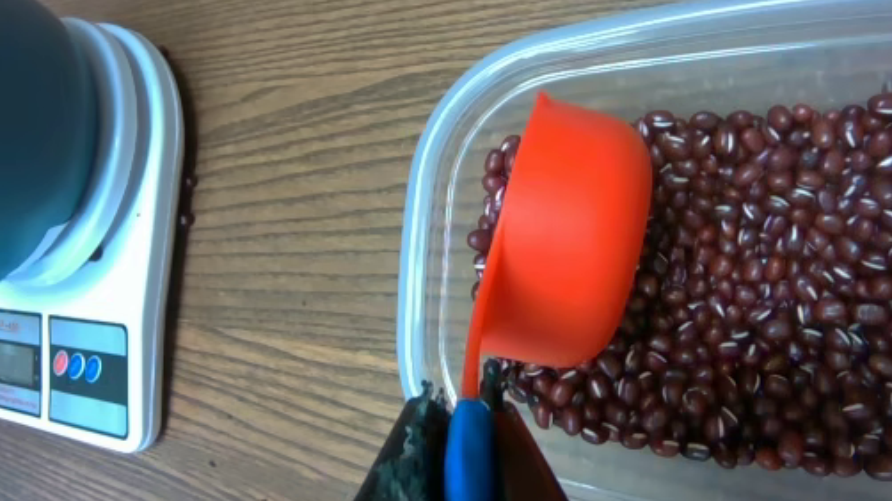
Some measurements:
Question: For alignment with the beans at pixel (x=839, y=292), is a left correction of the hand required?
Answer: No

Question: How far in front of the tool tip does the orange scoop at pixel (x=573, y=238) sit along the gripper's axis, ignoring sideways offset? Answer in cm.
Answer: Around 3.2 cm

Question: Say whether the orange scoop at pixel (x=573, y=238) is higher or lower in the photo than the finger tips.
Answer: Higher

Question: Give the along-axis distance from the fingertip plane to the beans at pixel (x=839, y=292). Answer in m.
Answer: Around 0.051 m

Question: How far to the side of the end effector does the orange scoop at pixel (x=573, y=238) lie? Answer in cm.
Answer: Right: 1.9 cm

